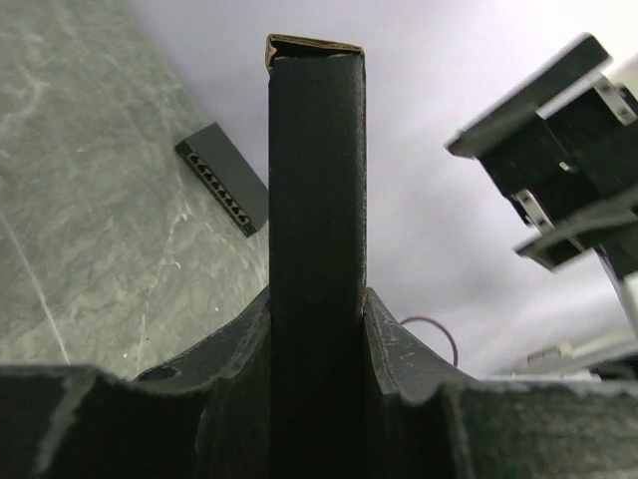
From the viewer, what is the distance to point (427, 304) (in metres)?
0.808

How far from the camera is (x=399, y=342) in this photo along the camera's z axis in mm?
92

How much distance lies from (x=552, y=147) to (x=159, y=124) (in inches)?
19.41

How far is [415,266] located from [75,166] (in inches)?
21.85

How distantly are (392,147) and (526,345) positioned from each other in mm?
462

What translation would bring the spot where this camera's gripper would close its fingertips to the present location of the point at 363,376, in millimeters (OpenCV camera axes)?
(9, 16, -41)

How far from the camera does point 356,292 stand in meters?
0.109

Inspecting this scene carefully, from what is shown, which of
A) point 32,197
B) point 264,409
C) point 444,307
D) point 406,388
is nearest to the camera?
point 406,388

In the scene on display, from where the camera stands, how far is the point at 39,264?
36.4 cm

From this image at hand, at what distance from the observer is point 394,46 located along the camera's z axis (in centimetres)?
64.2

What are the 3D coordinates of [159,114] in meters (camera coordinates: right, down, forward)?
(-0.217, -0.171, 0.598)

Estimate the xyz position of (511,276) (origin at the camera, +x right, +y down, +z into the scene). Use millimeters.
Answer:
(345, 67, 749)

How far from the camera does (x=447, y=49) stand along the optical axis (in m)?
0.627

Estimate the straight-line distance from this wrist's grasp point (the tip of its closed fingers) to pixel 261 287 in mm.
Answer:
464

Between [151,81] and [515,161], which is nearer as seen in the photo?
[515,161]

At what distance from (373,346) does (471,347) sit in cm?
81.5

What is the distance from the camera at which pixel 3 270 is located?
34.0cm

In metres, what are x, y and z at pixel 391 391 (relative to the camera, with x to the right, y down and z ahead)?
(0.011, 0.023, 0.063)

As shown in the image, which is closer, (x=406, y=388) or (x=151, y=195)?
(x=406, y=388)

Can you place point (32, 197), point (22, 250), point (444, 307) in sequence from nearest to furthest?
point (22, 250)
point (32, 197)
point (444, 307)

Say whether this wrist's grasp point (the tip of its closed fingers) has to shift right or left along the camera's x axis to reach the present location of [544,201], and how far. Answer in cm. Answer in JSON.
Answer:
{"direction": "right", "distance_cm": 15.7}

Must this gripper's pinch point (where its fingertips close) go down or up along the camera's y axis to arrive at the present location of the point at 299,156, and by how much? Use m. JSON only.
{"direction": "up", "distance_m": 0.040}

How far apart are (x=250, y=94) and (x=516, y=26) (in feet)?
1.371

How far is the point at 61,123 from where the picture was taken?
0.453 m

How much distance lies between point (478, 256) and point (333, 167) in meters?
0.698

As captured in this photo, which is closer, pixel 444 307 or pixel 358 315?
pixel 358 315

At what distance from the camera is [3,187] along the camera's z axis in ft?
1.219
